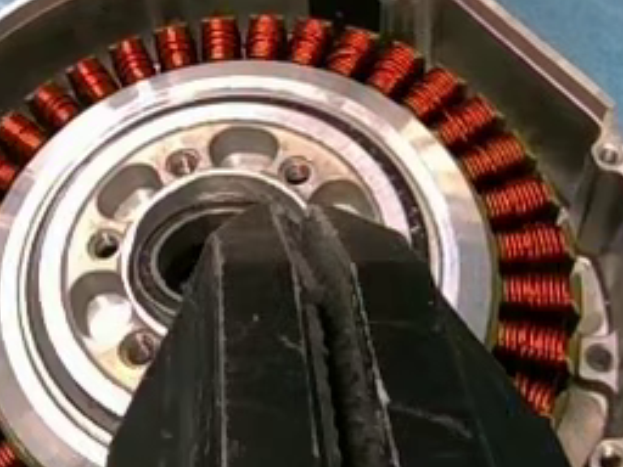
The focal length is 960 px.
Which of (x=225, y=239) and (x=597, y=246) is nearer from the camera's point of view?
(x=225, y=239)

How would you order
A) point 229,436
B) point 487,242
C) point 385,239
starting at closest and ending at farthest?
1. point 229,436
2. point 385,239
3. point 487,242

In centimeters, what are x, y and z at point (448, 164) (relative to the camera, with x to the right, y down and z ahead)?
(1.6, -0.8, 11.6)

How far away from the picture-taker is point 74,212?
0.113 m

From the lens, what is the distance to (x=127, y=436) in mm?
71

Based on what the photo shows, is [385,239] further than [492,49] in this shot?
No

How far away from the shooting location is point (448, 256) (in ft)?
0.363

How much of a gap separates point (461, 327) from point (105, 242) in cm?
5.3

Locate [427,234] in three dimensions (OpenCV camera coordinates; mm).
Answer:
(13, 0, 112)

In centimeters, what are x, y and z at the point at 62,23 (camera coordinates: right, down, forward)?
(-3.4, -2.8, 12.5)

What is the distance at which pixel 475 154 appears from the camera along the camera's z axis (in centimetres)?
11.9

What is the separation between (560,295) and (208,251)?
4.2 centimetres

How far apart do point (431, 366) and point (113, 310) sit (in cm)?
5.2

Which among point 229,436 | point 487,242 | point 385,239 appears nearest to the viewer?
point 229,436

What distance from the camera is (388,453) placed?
0.064 m

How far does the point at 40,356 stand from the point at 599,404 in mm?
61

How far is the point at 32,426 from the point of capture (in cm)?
10.3

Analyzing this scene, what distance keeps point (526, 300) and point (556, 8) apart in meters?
0.066

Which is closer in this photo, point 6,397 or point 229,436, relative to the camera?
point 229,436

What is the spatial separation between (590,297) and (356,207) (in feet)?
0.092

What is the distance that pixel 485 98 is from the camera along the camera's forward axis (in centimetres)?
12.7

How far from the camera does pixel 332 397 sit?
2.76 inches

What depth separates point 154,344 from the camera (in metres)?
0.108
